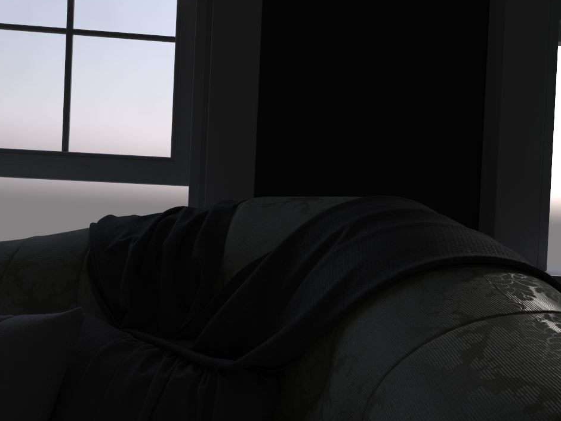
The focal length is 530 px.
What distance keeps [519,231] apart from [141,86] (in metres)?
1.55

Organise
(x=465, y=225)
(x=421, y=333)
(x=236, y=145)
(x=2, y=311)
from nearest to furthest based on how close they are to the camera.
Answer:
(x=421, y=333)
(x=2, y=311)
(x=236, y=145)
(x=465, y=225)

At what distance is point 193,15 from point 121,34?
28 centimetres

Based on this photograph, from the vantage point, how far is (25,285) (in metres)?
1.35

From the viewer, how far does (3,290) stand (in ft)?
4.41

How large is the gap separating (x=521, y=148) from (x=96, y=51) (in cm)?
166

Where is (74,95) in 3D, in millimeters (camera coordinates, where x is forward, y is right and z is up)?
(1991, -771, 430)

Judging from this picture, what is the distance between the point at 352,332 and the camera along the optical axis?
812 mm

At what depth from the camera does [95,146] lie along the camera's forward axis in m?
2.00

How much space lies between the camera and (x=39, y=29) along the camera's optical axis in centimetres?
197

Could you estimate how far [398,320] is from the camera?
732 mm

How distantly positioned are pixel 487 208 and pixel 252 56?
1.09 m

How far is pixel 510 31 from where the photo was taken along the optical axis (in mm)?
2047

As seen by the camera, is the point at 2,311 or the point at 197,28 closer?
the point at 2,311

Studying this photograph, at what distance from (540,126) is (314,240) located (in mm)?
1418

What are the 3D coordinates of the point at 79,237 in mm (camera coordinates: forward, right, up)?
(1455, -554, -76)

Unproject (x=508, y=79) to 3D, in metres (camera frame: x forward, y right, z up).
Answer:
(2.04, 0.88, 0.50)

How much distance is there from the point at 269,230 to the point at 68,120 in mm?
1159

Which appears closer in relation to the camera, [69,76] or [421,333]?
[421,333]

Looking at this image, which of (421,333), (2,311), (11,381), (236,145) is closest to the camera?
(421,333)

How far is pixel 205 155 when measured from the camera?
1.98 meters

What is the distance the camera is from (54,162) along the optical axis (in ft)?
6.42

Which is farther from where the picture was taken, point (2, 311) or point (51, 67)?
point (51, 67)
